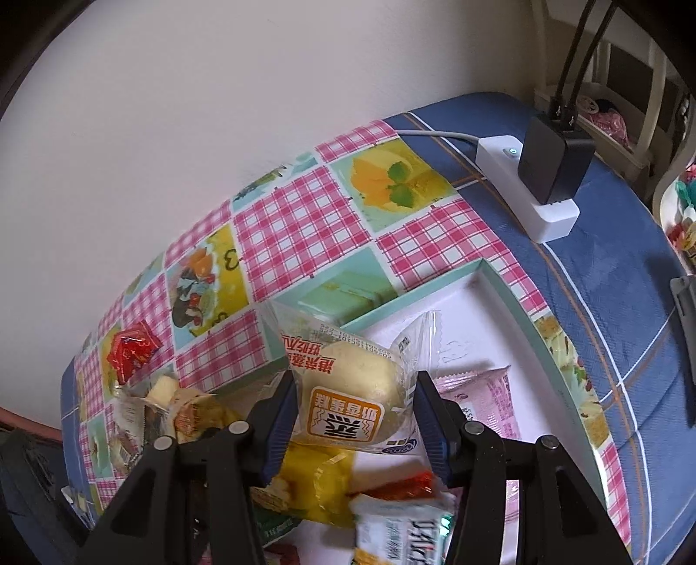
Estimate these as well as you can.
Is the point at column 456, row 347 less than 100 millimetres away from where the picture was taken? -> no
Which has the lower depth value, the point at column 215, row 188 or the point at column 479, row 459? -> the point at column 479, row 459
How far back is the point at column 360, row 310 relative to the point at column 268, row 455, as seen by the camera in millimeters? No need to be exact. -> 138 millimetres
What depth would a depth sensor at the camera report for the point at column 362, row 352 in millimeters? No need to be exact. -> 117 millimetres
Depth estimate for the point at column 468, row 456, please. (Unit: millimeters) No need to be exact. -> 67 millimetres
